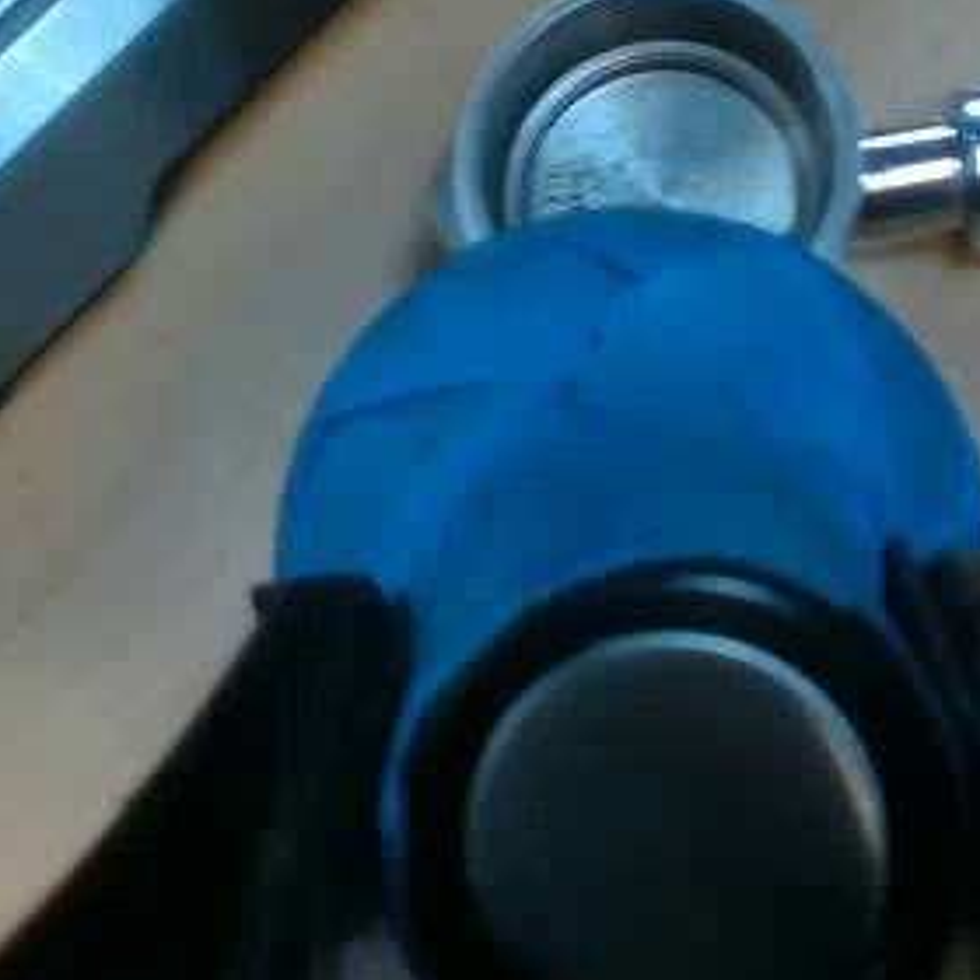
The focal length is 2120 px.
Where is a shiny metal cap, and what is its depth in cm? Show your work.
Location: (677, 859)
Endpoints: (463, 841), (887, 841)
Apparent size = 887 - 463 = 424 px
Physical size ~ 1.7 cm
Distance = focal length * physical size / apparent size = 2120 * 1.7 / 424 = 8.5 cm
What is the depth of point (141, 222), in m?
0.33
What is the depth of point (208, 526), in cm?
33.2
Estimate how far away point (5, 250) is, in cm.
30.7
